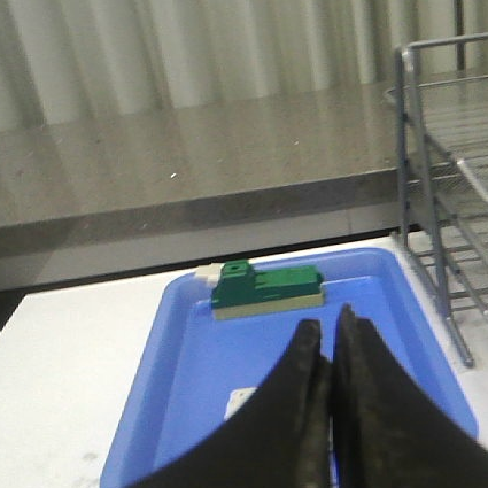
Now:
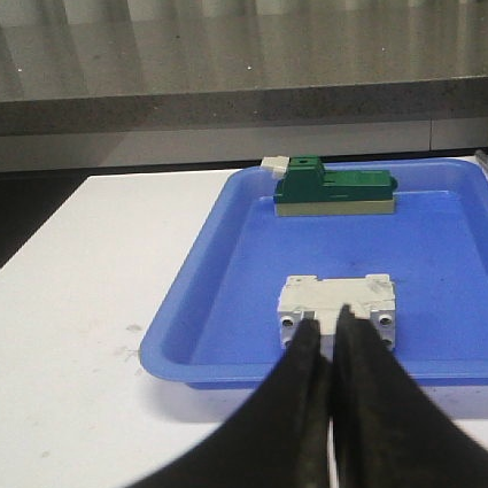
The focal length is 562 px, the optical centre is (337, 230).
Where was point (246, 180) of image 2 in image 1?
[183, 289]
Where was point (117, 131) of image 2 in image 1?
[50, 251]
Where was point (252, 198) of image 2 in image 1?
[190, 304]
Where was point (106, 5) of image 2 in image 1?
[21, 110]
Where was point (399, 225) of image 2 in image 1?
[328, 317]
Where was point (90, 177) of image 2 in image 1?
[26, 296]
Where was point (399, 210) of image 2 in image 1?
[327, 301]
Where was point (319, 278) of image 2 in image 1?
hidden
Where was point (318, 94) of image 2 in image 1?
[242, 198]
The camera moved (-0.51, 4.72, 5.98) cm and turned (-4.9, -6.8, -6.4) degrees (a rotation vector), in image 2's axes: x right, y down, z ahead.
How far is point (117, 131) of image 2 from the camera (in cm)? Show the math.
In image 1: (50, 251)
Lens distortion: small
Without the rotation = (50, 251) rotated by (4.9, 6.8, 6.4) degrees = (131, 176)
Shift in y = 176 - 131 = 45 px
Pixels from centre = 176 - 230 = -54 px
Depth = (focal length · move down - pixels from centre · move ahead) / shift = (562 · 4.72 - (-54) · 5.98) / 45 = (2652.64 - (-322.92)) / 45 = 2975.56 / 45 = 66.1 cm
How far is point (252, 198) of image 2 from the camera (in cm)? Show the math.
In image 1: (190, 304)
Lens distortion: small
Without the rotation = (190, 304) rotated by (4.9, 6.8, 6.4) degrees = (256, 242)
Shift in y = 242 - 198 = 44 px
Pixels from centre = 242 - 230 = 12 px
Depth = (focal length · move down - pixels from centre · move ahead) / shift = (562 · 4.72 - 12 · 5.98) / 44 = (2652.64 - 71.76) / 44 = 2580.88 / 44 = 58.7 cm
